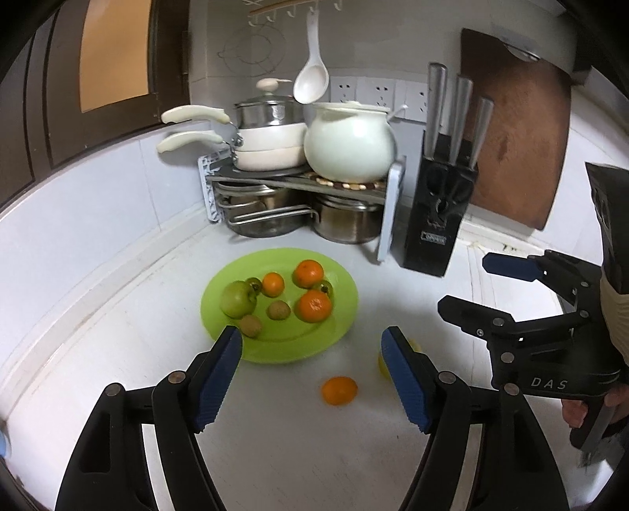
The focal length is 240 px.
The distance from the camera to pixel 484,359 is 24.8 cm.
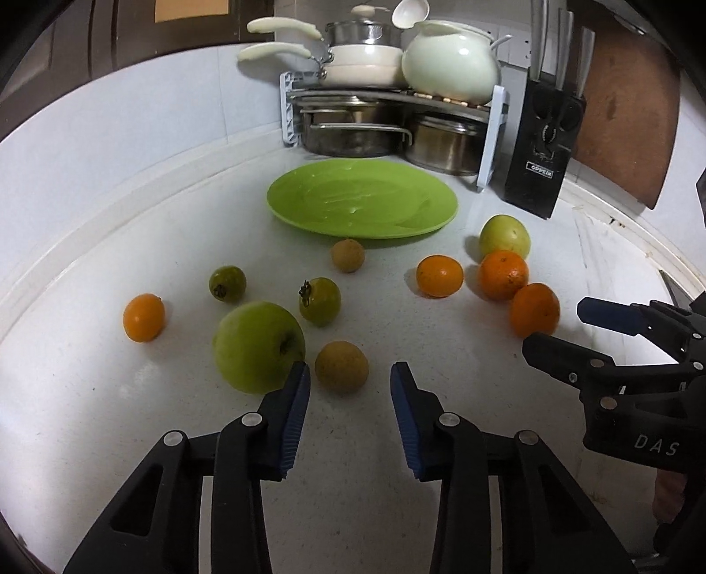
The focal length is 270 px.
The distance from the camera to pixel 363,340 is 17.3 cm.
